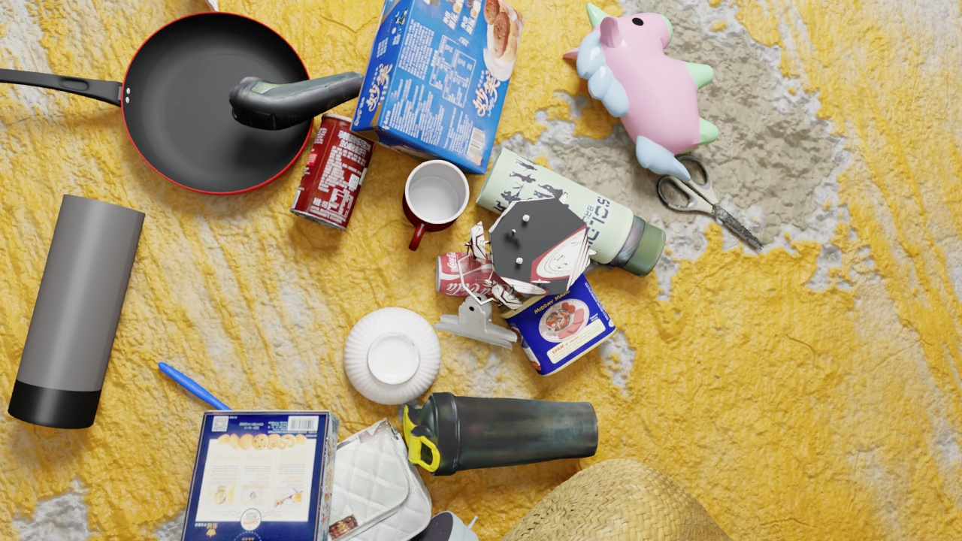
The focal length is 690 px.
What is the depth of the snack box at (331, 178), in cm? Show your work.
Edges: (351, 118), (314, 221)
True size across the line of sight: about 12.8 cm
Size in the image = sqrt((351 - 314)^2 + (221 - 118)^2) = 109 px
Depth = focal length * true size / size in the image = 690 * 12.8 / 109 = 81.0 cm
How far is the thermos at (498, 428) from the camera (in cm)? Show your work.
Edges: (402, 433), (598, 433)
True size across the line of sight: about 22.9 cm
Size in the image = 598 - 402 = 196 px
Depth = focal length * true size / size in the image = 690 * 22.9 / 196 = 80.6 cm
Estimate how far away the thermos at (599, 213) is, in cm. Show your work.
Edges: (487, 173), (659, 258)
True size across the line of sight: about 23.5 cm
Size in the image = sqrt((659 - 487)^2 + (258 - 173)^2) = 192 px
Depth = focal length * true size / size in the image = 690 * 23.5 / 192 = 84.5 cm
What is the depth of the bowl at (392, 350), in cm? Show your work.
Edges: (392, 307), (392, 405)
True size across the line of sight: about 11.5 cm
Size in the image = 405 - 307 = 98 px
Depth = focal length * true size / size in the image = 690 * 11.5 / 98 = 81.0 cm
